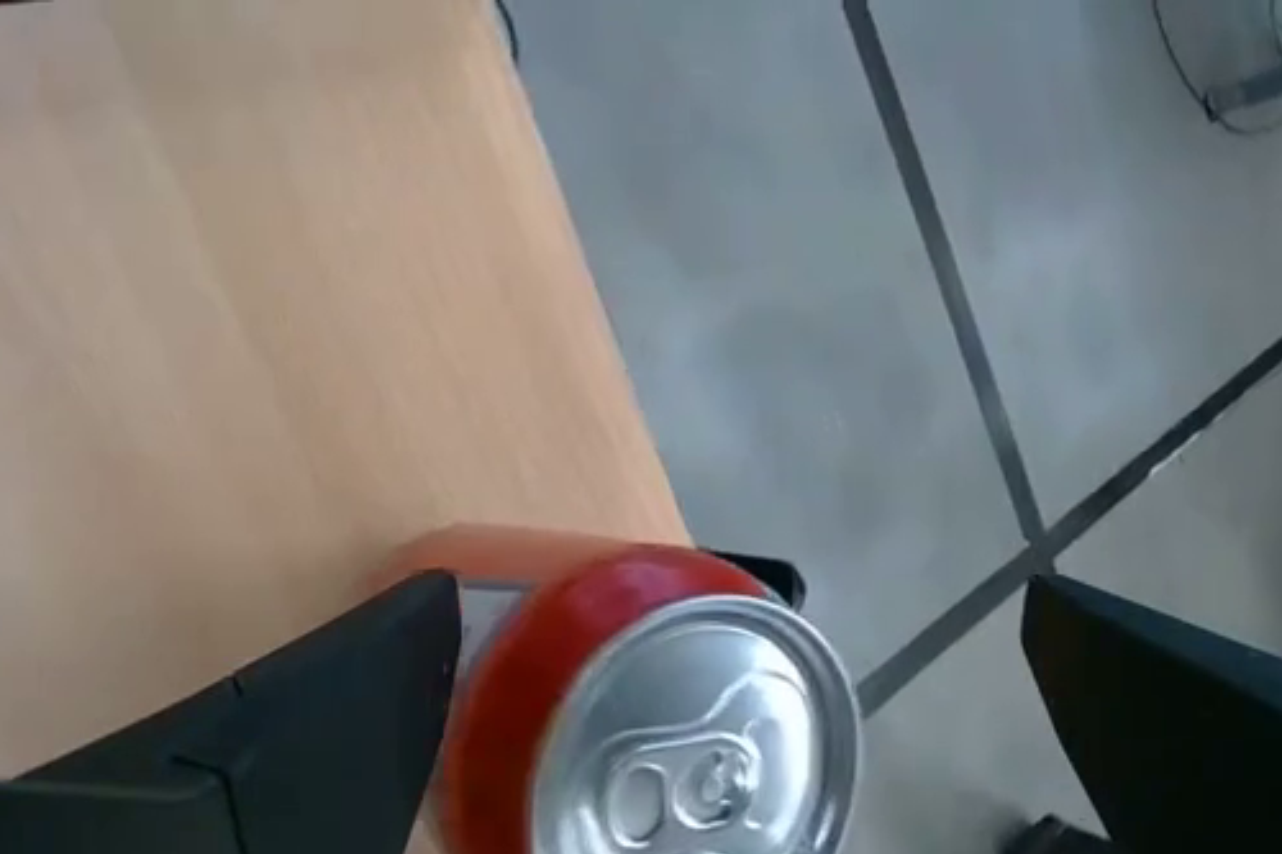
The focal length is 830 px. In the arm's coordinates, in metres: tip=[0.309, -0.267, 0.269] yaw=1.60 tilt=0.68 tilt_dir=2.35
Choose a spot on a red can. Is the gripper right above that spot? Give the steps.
Red can: at (647, 747)
Where the gripper would land: (736, 599)
Offset right in the picture ≈ -0.013 m
Offset up in the picture ≈ -0.019 m
Picture right, in the arm's axes = (cos(yaw), sin(yaw)) = (cos(1.60), sin(1.60)) = (-0.029, 1.000)
Picture up, in the arm's axes = (-sin(yaw), cos(yaw)) = (-1.000, -0.029)
Move = offset right × picture right + offset up × picture up = -0.013 × (-0.029, 1.000) + (-0.019) × (-1.000, -0.029) = (0.019, -0.012) m
Target = tip + move = (0.309, -0.267) + (0.019, -0.012) = (0.328, -0.279) m
Length of the move = √(0.019² + (-0.012)²) = 0.022 m
Lined up (within 0.02 m)? 0.022 ≥ 0.02, so no
